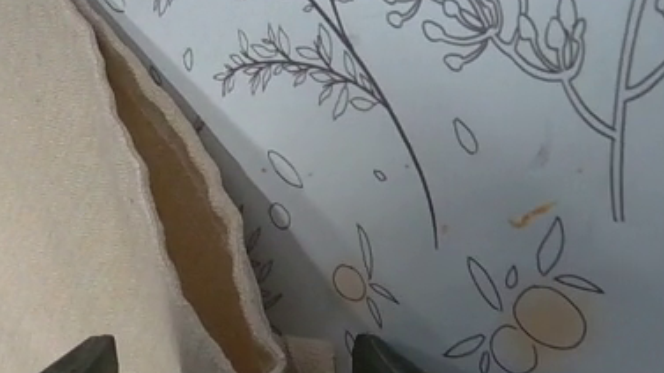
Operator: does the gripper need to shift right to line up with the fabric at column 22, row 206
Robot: no
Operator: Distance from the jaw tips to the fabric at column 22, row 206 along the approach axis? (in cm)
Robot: 8.0 cm
